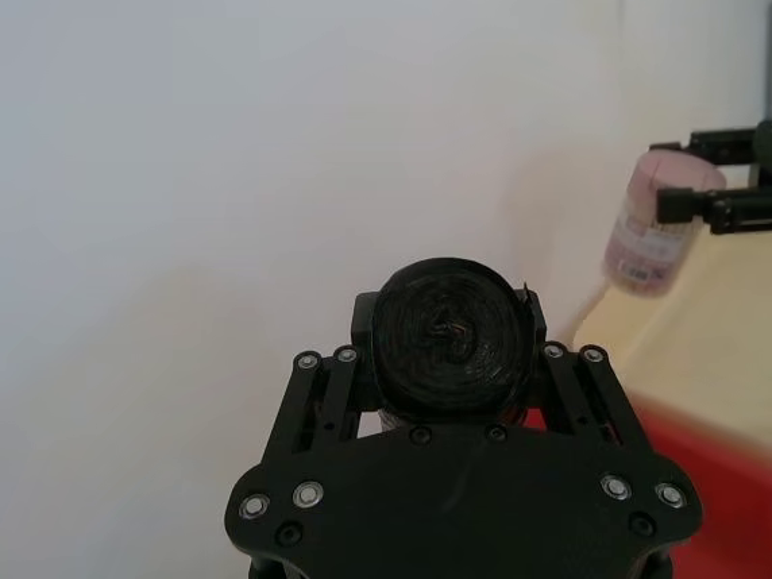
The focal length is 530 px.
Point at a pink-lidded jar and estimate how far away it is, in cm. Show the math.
Position in the image: (645, 251)
Edge pixels: (623, 202), (693, 241)
Span in pixels = sqrt((693 - 623)**2 + (241 - 202)**2) = 80 px
Physical span ~ 4.5 cm
Depth = focal length * physical span / span in pixels = 530 * 4.5 / 80 = 29.8 cm
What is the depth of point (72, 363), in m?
0.212
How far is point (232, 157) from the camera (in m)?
0.251
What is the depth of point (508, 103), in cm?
39.6
